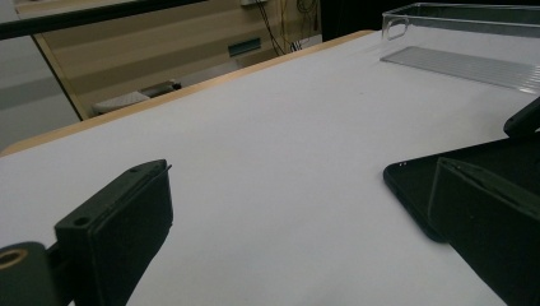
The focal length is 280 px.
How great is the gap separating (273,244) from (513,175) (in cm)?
19.7

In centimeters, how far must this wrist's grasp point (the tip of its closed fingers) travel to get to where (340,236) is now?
9.9

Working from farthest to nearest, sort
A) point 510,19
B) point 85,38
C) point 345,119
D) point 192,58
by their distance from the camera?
point 192,58 > point 85,38 > point 510,19 > point 345,119

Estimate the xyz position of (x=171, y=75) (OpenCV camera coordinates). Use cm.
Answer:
(-51.5, -40.0, 142.6)

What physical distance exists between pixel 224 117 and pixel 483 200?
315 mm

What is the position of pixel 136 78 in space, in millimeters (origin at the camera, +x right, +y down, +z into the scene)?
(-653, -364, 1340)

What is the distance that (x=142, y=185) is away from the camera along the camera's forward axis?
0.247ft

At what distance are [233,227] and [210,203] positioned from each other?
0.036 m

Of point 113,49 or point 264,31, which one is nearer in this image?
point 113,49

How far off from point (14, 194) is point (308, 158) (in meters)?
0.293

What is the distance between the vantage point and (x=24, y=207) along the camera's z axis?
254mm

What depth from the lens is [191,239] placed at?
0.203 meters

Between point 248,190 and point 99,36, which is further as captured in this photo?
point 99,36

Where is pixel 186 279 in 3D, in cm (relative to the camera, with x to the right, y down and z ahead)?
(-5.4, 8.1, 17.7)

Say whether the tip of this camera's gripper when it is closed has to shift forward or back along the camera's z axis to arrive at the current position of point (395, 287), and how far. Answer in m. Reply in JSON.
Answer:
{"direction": "forward", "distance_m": 0.044}

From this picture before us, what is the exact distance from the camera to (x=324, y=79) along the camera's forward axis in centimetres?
42.6

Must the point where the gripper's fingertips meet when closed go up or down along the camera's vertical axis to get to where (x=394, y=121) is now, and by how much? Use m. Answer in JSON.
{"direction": "up", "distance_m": 0.042}

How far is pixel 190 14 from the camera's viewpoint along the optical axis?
4.405 feet

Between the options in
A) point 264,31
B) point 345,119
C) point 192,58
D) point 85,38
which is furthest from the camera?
point 264,31

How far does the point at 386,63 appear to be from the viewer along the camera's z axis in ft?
1.496

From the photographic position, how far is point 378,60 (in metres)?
0.468

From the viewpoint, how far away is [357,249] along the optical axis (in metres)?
0.181

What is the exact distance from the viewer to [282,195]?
0.754 ft

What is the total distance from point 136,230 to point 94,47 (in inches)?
55.71

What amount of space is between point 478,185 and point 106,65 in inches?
57.98

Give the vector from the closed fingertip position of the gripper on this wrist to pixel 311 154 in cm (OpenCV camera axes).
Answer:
(3.0, -0.6, 15.8)
